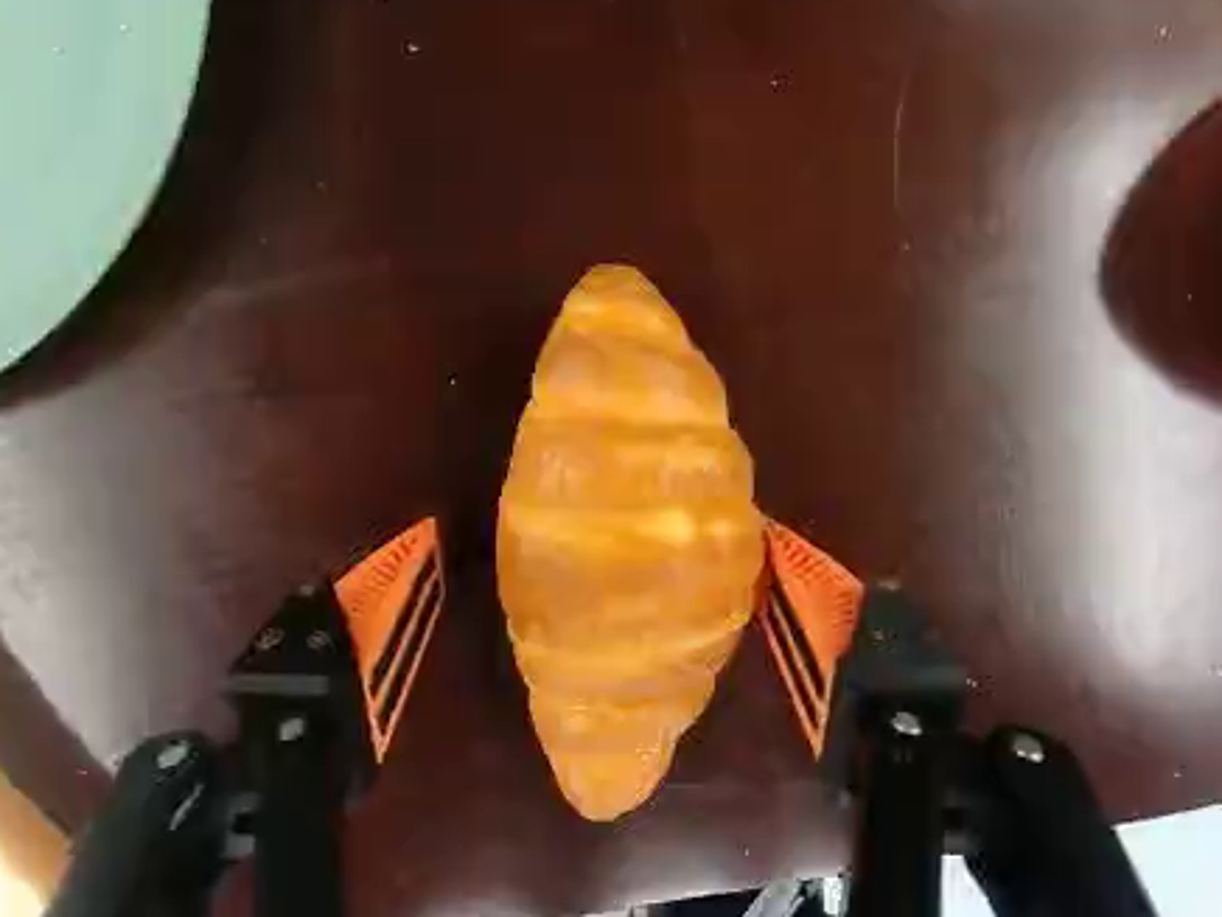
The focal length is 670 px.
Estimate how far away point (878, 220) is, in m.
0.18
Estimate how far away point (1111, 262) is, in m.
0.18
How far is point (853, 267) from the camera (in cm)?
18.2
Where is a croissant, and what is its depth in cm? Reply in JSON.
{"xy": [629, 539], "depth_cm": 14.8}
